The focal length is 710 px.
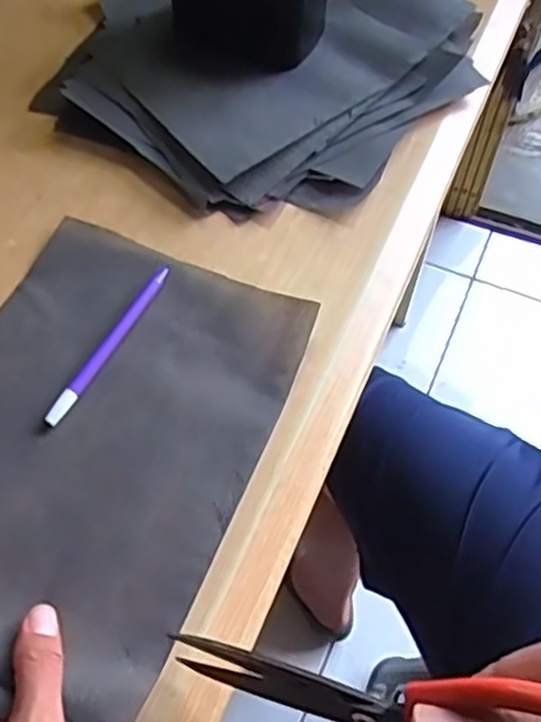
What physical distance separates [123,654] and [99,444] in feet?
0.385

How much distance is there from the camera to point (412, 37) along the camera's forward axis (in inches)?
23.12

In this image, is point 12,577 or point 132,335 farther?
point 132,335

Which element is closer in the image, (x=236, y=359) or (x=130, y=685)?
(x=130, y=685)

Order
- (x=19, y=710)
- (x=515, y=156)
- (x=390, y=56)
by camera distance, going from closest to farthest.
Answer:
(x=19, y=710), (x=390, y=56), (x=515, y=156)

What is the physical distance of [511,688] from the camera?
0.841 ft

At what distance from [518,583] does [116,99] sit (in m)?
0.485

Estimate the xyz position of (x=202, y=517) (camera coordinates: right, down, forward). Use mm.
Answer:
(-38, 88, 399)

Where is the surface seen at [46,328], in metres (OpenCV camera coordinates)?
(-0.151, -0.022, 0.466)

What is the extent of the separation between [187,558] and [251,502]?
47mm

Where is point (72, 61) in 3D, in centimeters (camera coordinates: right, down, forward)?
(-16.8, -25.4, 58.0)

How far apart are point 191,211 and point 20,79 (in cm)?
22.8

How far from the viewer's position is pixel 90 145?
21.57 inches

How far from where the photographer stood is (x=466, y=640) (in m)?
0.551

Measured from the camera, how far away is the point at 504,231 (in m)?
1.521

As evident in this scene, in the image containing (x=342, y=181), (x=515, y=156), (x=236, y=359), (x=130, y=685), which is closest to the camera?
(x=130, y=685)

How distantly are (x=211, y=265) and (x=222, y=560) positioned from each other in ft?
0.670

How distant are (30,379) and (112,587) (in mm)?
146

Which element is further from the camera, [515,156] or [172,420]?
[515,156]

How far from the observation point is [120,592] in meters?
0.379

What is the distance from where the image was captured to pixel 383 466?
610 mm

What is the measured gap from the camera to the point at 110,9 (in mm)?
618

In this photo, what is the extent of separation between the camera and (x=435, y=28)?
0.598 metres
